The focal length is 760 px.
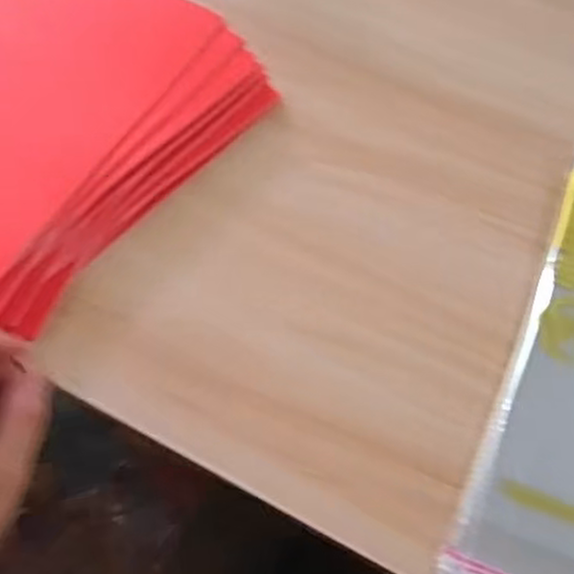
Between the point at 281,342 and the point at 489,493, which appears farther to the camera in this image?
the point at 281,342

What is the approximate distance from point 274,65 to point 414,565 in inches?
15.49

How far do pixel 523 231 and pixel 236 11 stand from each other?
30.0 centimetres

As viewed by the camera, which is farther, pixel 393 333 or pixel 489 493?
pixel 393 333

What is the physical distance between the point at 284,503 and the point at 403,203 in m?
0.230

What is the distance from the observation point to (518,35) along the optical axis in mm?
619

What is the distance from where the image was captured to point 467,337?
52.1 cm

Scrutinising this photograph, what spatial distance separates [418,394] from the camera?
51.1 cm

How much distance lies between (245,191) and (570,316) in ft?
0.831

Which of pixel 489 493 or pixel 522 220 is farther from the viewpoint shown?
pixel 522 220

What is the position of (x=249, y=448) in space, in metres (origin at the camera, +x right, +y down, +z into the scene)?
(-0.024, 0.109, 0.513)

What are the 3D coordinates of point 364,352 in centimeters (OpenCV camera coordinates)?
(5.5, 4.6, 52.9)

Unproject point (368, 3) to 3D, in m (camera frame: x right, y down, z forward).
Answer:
(0.069, -0.238, 0.644)

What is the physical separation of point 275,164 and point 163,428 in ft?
0.698

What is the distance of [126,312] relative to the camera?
1.774 feet

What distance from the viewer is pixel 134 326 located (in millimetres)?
537

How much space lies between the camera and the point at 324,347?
0.535m

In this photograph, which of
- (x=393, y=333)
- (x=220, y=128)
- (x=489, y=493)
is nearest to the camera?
(x=489, y=493)

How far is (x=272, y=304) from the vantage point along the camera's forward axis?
547 mm

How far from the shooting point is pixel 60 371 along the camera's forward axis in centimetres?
50.9

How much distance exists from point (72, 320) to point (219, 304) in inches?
3.92

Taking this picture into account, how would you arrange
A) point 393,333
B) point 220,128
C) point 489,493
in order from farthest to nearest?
point 220,128, point 393,333, point 489,493

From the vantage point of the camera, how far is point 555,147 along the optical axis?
0.581m
